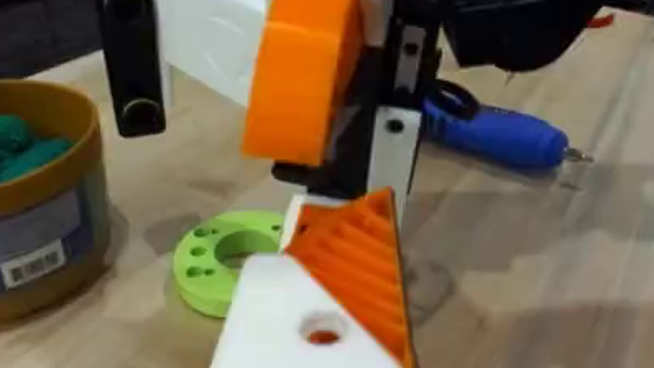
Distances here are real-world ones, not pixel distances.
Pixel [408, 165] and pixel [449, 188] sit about 9.8 inches from each other.
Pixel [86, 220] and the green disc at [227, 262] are 3.5 inches apart.
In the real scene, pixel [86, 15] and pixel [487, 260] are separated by 127.9 inches, point to point.
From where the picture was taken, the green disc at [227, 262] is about 16.2 inches away.
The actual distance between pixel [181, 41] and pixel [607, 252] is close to 12.7 inches.
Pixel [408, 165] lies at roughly 9.7 inches from the camera.
